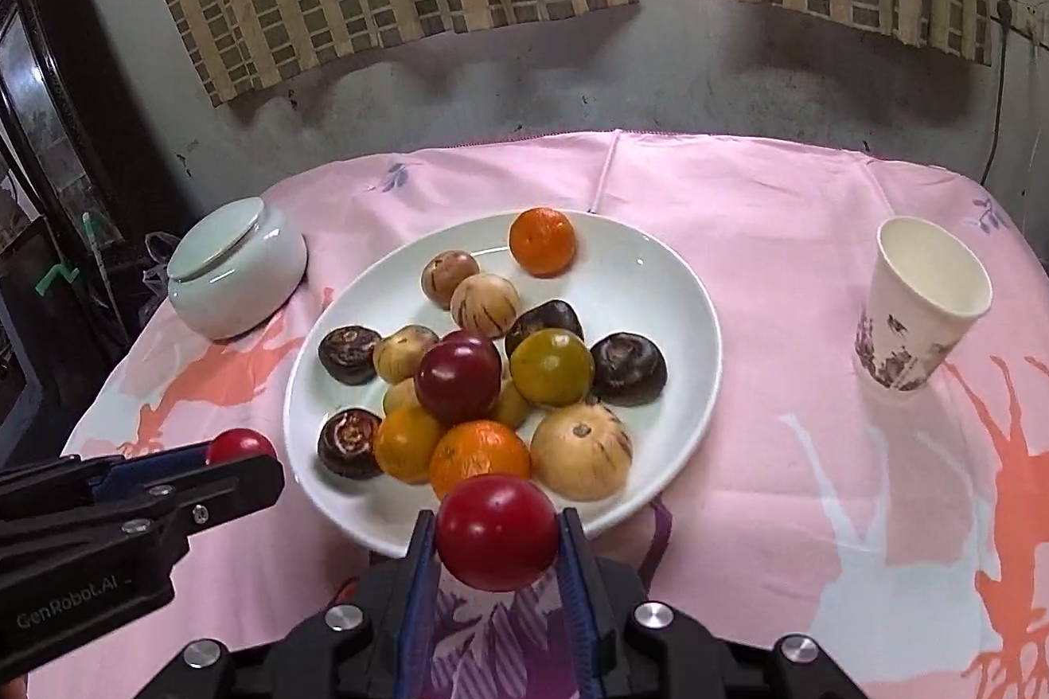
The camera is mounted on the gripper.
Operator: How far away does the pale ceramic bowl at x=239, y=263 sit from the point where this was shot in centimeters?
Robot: Roughly 34.8 cm
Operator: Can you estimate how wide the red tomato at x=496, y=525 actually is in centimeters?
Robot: Roughly 2.8 cm
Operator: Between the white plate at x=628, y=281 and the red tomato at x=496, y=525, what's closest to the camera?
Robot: The red tomato
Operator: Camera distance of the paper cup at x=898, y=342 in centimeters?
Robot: Roughly 18.4 cm
